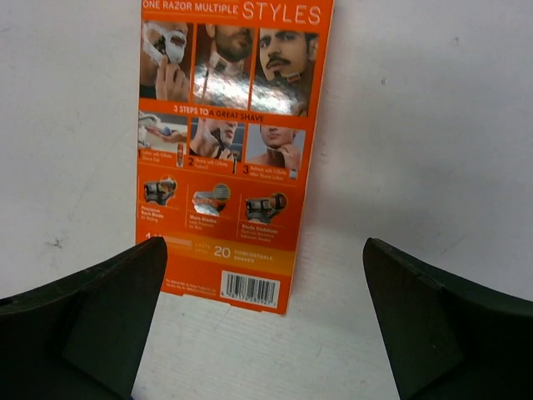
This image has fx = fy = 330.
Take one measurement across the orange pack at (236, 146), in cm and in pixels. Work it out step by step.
Real size ≈ 9.7 cm
Endpoints: (138, 132), (310, 157)
Size in the image = √((310 − 138)² + (157 − 132)²) = 174 px
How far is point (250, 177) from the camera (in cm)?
17.8
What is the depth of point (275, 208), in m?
0.179
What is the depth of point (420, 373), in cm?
9.3
